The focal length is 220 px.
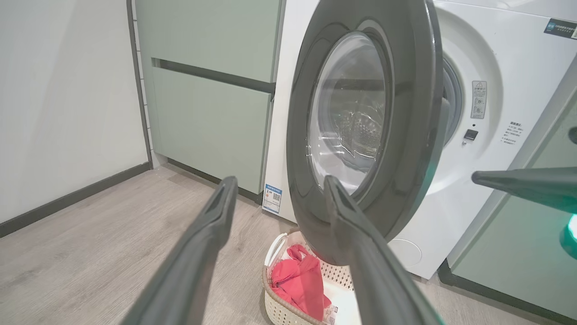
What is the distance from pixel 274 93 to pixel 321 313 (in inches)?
22.55

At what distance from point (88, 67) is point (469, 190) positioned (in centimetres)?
117.6

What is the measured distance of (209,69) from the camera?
72.6cm

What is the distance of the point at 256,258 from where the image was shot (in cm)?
69.3

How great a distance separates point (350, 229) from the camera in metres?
0.077

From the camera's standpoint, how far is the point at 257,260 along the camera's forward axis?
2.252ft

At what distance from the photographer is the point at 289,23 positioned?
0.558 meters

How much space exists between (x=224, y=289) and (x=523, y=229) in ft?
2.527

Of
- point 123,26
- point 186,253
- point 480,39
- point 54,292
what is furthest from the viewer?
point 123,26

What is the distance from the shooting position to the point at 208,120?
2.659 ft

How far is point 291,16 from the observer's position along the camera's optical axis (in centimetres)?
54.9

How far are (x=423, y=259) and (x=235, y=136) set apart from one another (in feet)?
2.338

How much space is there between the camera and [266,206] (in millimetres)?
848

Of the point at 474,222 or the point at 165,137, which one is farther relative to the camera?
the point at 165,137

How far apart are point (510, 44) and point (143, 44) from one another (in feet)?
3.456

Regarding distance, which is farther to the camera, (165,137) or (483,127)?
(165,137)

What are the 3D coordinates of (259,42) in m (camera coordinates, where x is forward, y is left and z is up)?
(0.608, 0.077, 0.311)

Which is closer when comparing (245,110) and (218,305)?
(218,305)

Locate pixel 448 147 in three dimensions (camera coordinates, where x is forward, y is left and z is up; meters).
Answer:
(0.527, -0.388, 0.018)

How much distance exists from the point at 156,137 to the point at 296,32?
78.4 centimetres

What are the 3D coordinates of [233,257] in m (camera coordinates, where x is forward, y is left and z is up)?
(0.690, 0.169, -0.320)

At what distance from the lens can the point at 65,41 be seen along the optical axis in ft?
2.088

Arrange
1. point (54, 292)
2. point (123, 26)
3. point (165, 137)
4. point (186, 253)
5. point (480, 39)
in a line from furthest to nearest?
point (165, 137)
point (123, 26)
point (54, 292)
point (480, 39)
point (186, 253)
